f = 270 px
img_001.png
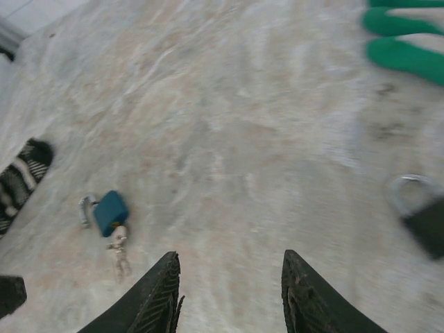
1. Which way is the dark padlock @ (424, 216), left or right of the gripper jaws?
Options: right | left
right
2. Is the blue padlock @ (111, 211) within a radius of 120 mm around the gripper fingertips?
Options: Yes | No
No
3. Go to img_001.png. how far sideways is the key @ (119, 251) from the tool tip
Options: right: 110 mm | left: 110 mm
left: 110 mm
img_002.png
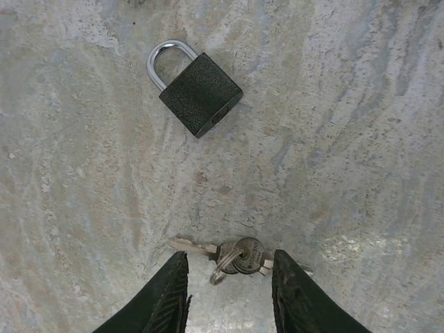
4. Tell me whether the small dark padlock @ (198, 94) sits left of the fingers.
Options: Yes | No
Yes
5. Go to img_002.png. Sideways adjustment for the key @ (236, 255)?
Right: 3 mm.
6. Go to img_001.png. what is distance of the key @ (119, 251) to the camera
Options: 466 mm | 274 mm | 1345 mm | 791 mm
274 mm
